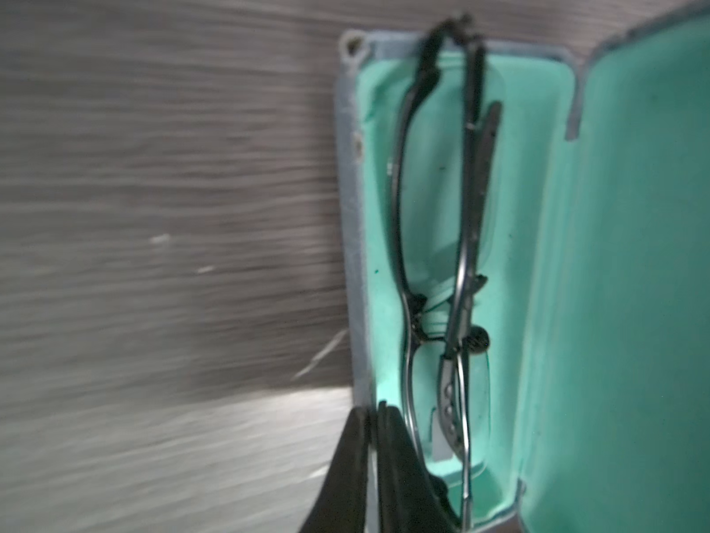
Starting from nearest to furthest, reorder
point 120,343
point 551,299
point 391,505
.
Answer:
point 391,505 → point 120,343 → point 551,299

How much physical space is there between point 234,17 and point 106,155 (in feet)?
0.136

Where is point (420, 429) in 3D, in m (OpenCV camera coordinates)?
(0.025, 0.057, 0.113)

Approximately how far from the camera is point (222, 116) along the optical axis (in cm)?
7.3

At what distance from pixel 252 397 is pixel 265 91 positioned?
0.275 ft

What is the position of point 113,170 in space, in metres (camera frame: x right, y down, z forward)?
(-0.056, -0.021, 0.071)

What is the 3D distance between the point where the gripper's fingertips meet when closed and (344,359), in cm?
2.0

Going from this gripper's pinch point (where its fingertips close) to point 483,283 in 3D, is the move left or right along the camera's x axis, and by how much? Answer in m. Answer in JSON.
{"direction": "right", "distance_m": 0.041}

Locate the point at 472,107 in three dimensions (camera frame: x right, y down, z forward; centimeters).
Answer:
(3.1, -3.9, 7.6)

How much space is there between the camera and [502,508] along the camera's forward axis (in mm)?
137

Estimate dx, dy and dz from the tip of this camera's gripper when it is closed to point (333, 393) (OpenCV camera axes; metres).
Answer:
(-0.012, -0.007, 0.008)

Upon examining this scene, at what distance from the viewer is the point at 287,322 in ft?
0.305

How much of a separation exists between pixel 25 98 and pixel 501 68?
0.112 m

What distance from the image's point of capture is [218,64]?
6.9 centimetres

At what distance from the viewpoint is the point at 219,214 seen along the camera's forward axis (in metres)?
0.079

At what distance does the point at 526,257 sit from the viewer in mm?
104

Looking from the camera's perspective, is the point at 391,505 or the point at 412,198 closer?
the point at 391,505

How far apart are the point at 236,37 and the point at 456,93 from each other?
57 millimetres

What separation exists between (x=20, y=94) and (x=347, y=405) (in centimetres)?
11.2

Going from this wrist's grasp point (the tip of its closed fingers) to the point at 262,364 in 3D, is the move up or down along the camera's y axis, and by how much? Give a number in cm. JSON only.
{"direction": "up", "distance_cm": 1.9}

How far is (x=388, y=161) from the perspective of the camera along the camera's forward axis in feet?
0.273

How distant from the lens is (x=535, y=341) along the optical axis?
0.115 m

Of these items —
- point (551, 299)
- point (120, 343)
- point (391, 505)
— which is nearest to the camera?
point (391, 505)

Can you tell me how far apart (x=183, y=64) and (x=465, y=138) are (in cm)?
7.1

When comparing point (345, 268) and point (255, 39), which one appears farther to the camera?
point (345, 268)

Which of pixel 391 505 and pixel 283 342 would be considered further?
pixel 283 342

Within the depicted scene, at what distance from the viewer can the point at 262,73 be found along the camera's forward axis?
0.072 meters
